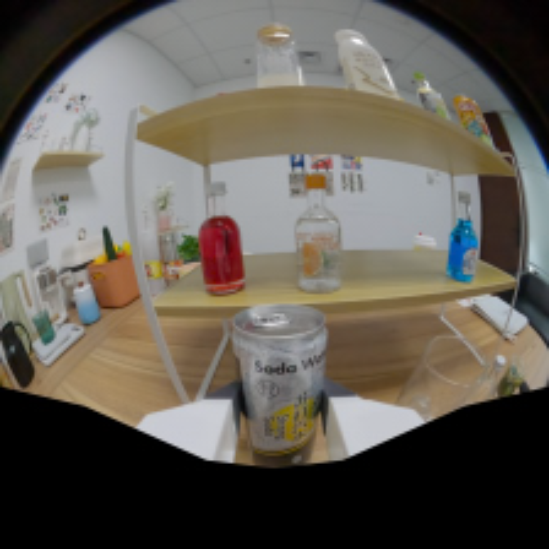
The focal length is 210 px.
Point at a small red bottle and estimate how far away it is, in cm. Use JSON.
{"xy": [219, 243], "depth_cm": 17.1}
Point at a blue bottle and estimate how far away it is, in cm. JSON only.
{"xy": [457, 261], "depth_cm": 16.5}
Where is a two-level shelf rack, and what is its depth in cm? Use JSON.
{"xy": [268, 121], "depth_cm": 16.1}
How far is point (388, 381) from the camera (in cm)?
24.7
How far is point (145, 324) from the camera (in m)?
0.447
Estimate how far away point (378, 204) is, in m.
1.816
